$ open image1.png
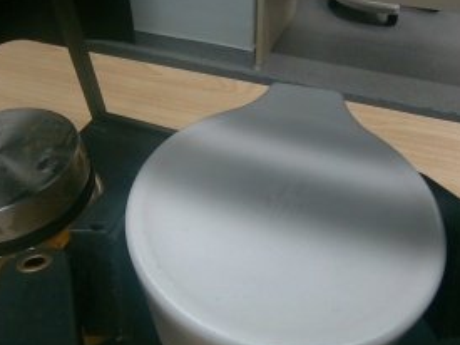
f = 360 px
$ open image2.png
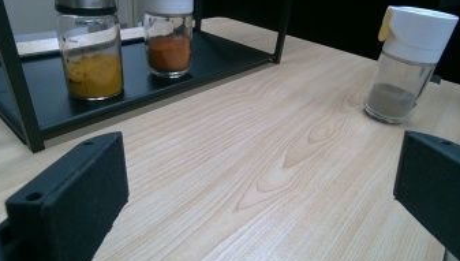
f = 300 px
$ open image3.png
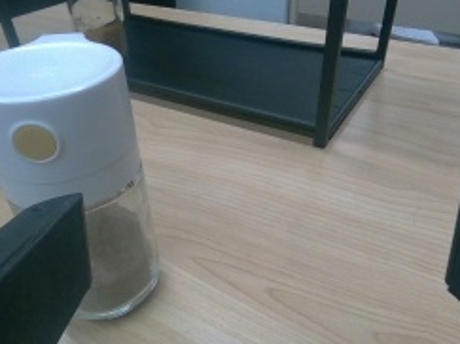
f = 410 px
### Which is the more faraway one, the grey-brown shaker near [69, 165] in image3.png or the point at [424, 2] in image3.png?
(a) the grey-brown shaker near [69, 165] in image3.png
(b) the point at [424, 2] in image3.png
(b) the point at [424, 2] in image3.png

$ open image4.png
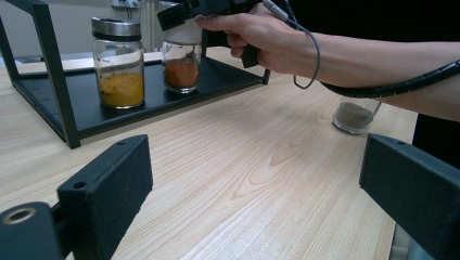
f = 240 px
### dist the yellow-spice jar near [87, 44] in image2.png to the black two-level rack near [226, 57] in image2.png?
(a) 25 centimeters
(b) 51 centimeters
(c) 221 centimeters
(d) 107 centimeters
(a) 25 centimeters

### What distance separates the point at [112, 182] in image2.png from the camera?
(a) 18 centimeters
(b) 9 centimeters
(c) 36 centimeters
(b) 9 centimeters

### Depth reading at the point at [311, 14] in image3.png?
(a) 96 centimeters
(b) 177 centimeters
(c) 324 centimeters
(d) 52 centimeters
(b) 177 centimeters

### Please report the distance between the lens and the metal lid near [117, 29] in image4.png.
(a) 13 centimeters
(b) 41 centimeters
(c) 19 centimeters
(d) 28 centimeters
(d) 28 centimeters

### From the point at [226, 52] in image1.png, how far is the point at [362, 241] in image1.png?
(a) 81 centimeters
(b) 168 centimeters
(b) 168 centimeters

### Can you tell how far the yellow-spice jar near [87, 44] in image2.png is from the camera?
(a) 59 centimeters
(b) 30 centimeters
(b) 30 centimeters

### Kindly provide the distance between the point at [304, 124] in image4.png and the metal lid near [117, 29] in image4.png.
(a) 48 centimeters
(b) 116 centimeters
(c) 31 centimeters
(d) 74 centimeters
(c) 31 centimeters

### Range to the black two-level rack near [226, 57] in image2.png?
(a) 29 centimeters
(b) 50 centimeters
(b) 50 centimeters

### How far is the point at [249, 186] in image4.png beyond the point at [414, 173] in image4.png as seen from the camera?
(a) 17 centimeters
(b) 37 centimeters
(a) 17 centimeters

